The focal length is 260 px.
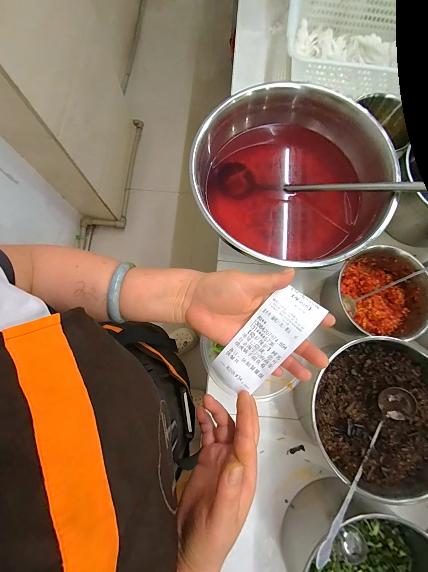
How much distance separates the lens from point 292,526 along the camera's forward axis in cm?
43.6

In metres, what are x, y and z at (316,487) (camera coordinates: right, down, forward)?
(0.181, 0.354, 0.451)

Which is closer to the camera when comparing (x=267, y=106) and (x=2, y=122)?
(x=267, y=106)

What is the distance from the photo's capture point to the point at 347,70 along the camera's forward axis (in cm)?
55.6

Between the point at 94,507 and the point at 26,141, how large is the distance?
1.03m

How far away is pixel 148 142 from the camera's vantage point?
4.915ft

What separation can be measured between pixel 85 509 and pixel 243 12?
1.01m

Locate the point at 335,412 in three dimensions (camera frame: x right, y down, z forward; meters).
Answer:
(0.197, 0.205, 0.415)

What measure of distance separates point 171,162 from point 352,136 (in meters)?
1.21

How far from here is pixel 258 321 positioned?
27.6cm

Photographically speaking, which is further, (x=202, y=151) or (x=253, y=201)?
(x=253, y=201)

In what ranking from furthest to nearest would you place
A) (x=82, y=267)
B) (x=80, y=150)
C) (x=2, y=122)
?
(x=80, y=150) > (x=2, y=122) > (x=82, y=267)

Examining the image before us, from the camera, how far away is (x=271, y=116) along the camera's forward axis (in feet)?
1.70

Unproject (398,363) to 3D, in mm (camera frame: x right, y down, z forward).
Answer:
(293, 122, 406)

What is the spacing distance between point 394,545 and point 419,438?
190 mm

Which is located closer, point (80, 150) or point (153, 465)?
point (153, 465)

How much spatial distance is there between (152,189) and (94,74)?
22.44 inches

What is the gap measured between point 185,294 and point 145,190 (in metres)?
1.39

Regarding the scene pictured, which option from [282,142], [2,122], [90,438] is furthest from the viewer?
[2,122]

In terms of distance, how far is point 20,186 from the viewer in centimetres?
90.3

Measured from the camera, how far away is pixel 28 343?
0.17m

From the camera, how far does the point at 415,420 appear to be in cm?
39.5

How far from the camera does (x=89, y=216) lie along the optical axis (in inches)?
50.38
